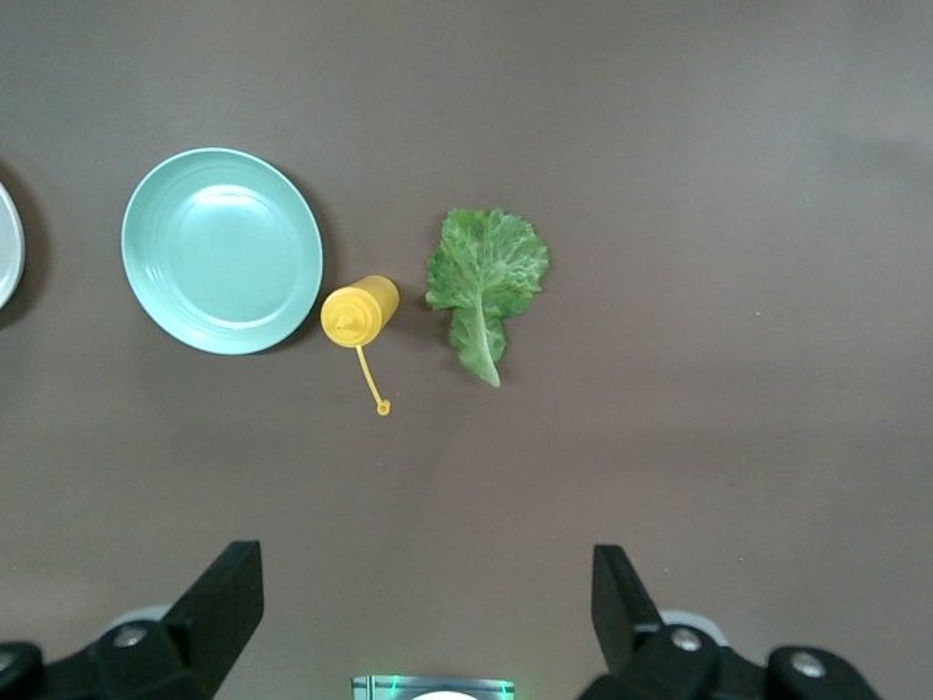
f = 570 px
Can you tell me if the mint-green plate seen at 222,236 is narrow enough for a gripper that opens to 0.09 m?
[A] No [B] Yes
[A]
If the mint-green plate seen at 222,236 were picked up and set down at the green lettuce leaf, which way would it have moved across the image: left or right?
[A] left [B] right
[B]
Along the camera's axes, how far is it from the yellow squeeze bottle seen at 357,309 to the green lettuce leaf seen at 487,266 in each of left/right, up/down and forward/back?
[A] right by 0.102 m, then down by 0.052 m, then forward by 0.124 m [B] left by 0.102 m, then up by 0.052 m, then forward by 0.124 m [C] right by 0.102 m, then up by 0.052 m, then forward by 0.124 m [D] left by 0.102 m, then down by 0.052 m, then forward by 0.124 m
[C]
